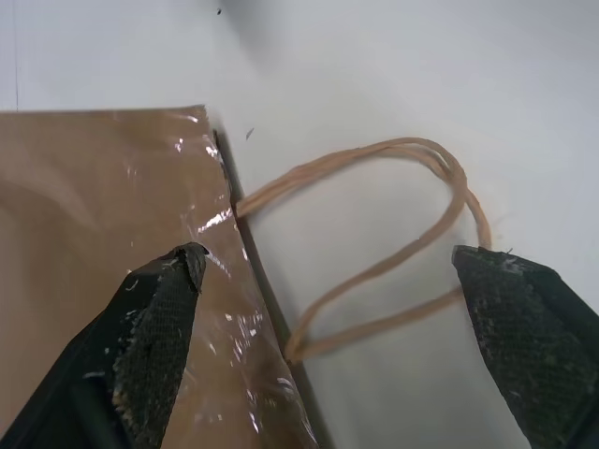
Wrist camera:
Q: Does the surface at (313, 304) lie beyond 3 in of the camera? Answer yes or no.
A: yes
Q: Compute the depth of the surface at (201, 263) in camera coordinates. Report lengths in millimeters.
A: approx. 103 mm
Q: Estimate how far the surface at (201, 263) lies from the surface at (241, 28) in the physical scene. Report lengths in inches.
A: approx. 6.7 in
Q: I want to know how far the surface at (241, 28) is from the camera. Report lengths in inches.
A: approx. 8.5 in
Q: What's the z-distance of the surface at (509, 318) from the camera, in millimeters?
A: approx. 76 mm
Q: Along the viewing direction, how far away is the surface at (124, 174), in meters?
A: approx. 0.165 m
